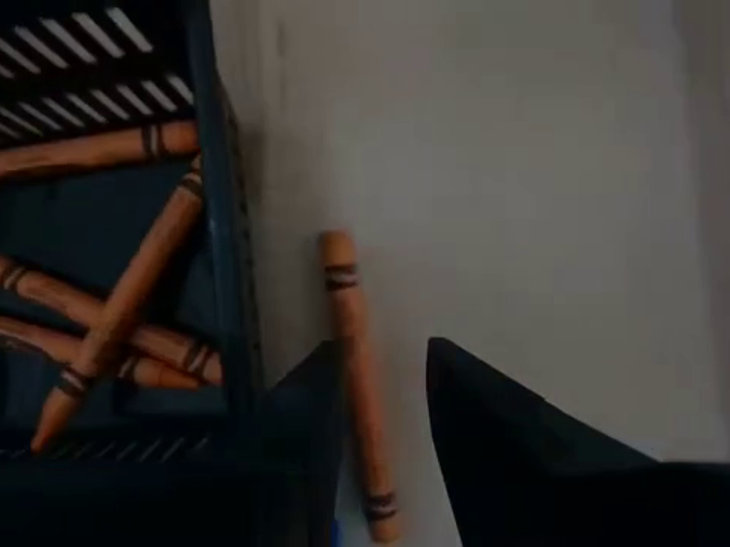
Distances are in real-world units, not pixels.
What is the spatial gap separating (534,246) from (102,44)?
111mm

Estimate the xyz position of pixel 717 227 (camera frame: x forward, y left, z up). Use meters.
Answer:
(0.125, -0.086, 0.011)

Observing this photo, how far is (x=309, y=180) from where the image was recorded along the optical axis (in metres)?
0.135

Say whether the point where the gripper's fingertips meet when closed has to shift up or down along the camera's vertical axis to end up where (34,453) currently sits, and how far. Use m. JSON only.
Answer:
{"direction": "down", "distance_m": 0.029}

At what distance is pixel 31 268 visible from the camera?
0.139 m

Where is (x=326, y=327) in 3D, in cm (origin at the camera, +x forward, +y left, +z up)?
(13.3, 1.1, -1.5)

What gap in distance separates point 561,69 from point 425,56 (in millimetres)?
35

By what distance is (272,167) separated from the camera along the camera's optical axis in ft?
0.445

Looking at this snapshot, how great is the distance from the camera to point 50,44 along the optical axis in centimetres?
9.9

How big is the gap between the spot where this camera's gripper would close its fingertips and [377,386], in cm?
2.4

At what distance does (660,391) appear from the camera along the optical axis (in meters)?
0.126

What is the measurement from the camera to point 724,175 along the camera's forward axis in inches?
4.91

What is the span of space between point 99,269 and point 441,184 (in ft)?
0.326

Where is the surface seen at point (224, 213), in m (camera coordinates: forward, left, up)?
(0.092, 0.027, 0.011)

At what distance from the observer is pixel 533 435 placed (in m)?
0.065

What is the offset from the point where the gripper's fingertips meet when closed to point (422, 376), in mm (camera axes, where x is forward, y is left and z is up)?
(22, -10, -8)

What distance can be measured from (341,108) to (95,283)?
0.086 m

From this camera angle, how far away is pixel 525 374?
0.129m

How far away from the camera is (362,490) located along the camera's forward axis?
5.16 inches

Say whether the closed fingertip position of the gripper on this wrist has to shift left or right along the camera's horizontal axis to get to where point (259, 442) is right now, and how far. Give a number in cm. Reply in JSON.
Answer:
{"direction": "left", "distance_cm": 1.8}

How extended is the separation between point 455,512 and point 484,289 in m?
0.059

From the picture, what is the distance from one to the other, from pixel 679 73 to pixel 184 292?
0.139 metres
